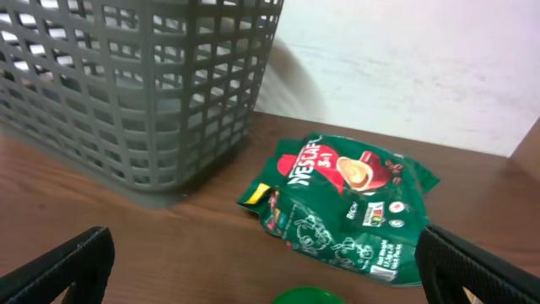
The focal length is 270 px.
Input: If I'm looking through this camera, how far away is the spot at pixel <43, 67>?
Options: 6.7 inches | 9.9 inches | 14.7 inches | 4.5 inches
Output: 9.9 inches
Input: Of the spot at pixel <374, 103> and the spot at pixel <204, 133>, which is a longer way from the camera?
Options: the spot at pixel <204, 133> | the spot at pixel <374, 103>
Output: the spot at pixel <374, 103>
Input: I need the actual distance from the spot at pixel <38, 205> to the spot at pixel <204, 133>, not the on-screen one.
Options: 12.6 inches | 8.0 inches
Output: 8.0 inches
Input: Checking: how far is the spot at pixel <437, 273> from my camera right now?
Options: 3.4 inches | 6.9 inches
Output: 3.4 inches
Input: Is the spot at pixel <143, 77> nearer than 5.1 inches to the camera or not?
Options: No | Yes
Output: No
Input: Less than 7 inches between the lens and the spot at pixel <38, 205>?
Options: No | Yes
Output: No
